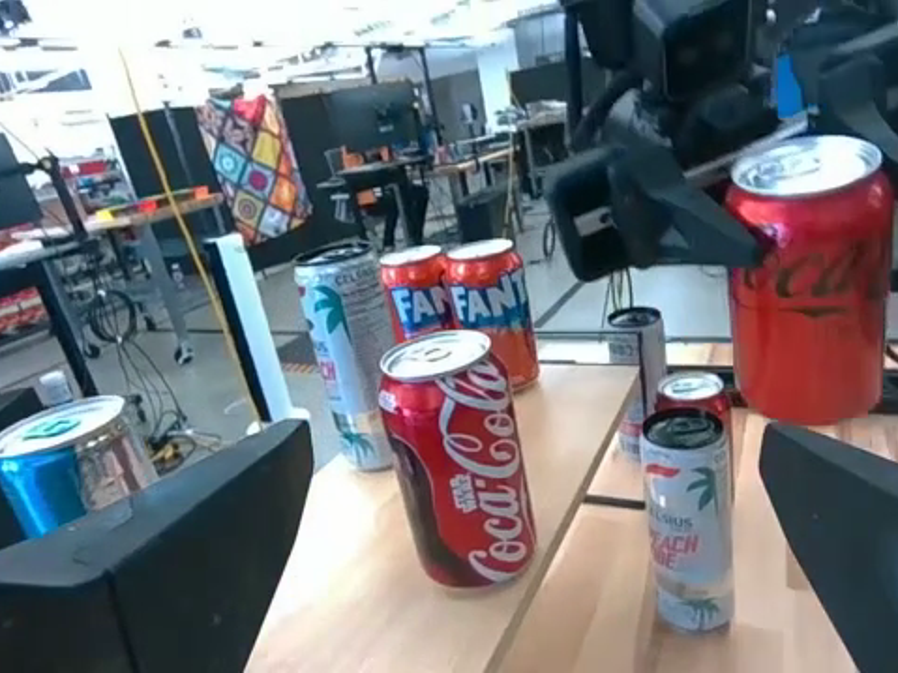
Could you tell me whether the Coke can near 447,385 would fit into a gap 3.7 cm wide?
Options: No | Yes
No
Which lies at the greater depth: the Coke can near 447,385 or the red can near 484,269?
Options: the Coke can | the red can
the red can
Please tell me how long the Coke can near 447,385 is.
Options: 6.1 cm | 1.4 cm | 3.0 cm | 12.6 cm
12.6 cm
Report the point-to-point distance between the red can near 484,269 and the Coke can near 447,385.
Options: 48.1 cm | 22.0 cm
22.0 cm
